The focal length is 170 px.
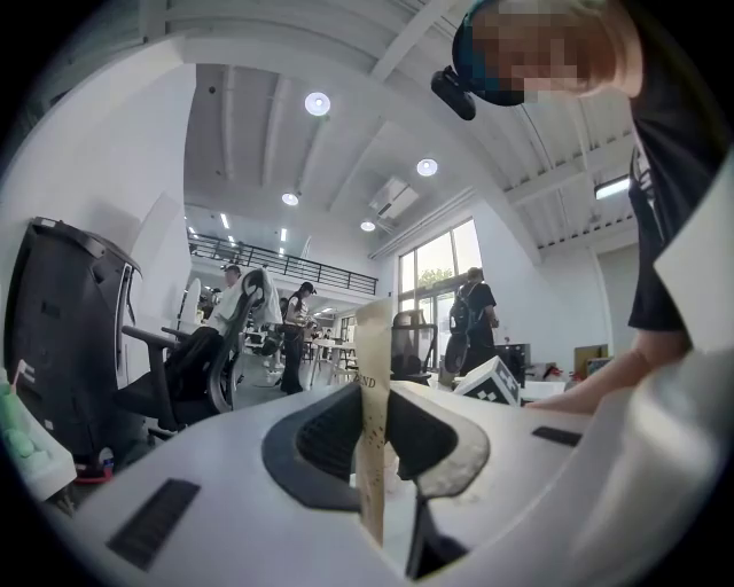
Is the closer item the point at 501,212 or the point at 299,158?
the point at 501,212

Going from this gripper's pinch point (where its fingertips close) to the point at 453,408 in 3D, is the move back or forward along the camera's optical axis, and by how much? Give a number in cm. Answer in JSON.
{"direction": "back", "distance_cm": 4.5}

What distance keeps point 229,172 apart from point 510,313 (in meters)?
8.84

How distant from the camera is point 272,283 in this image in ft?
3.02

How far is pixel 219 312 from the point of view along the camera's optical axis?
26.35 inches

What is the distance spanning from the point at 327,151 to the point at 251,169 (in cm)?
273.9

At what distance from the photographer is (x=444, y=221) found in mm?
4724

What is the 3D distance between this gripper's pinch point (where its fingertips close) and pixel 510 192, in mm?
2565

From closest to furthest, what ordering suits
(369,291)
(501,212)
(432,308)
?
1. (501,212)
2. (432,308)
3. (369,291)

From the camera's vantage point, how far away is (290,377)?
2.15 metres

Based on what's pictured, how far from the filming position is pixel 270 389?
7.123 feet

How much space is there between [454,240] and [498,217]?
1396 mm

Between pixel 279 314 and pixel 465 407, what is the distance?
1054 millimetres

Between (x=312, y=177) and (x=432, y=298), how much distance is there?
552.8 centimetres

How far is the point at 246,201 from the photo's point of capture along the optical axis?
4982 mm

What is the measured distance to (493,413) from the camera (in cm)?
5.7

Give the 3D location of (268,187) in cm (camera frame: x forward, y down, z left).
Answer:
(520.4, -391.9, 363.0)

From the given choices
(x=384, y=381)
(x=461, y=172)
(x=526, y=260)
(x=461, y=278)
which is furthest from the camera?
(x=461, y=278)

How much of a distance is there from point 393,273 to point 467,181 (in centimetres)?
480.5

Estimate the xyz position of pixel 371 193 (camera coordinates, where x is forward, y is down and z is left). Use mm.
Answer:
(5311, -3410, -81)

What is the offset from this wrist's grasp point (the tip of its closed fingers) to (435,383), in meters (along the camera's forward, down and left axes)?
(3.370, 1.937, -1.480)

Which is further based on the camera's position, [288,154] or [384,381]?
[288,154]

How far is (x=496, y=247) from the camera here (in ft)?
11.13

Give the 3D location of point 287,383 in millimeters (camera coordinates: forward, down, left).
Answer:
(2137, 1247, 1137)

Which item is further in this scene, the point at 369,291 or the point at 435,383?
the point at 369,291

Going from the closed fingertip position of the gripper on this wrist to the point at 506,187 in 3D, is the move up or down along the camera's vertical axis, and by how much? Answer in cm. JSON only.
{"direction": "up", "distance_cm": 133.4}

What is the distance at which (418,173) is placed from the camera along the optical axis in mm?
4307
